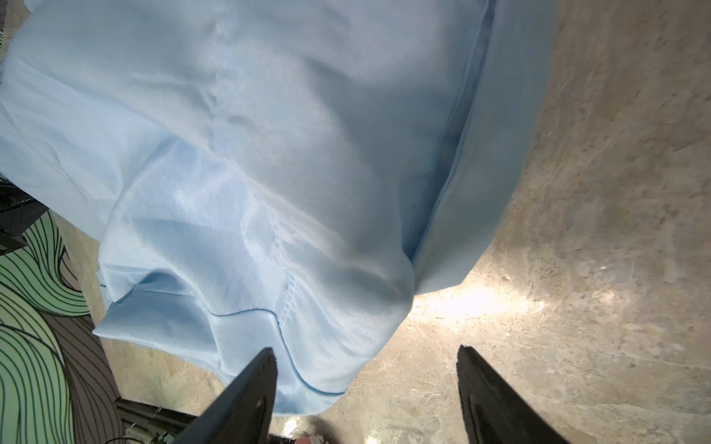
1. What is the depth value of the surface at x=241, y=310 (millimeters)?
Roughly 183 mm from the viewpoint.
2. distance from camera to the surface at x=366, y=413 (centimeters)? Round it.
The camera is 21 cm from the surface at x=366, y=413.
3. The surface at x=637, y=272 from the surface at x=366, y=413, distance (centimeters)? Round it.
Just about 20 cm.
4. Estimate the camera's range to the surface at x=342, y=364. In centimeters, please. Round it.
It's about 13 cm away.
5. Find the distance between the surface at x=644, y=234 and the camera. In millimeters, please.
The camera is 108 mm from the surface at x=644, y=234.
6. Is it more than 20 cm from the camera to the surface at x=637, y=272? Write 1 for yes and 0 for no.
0
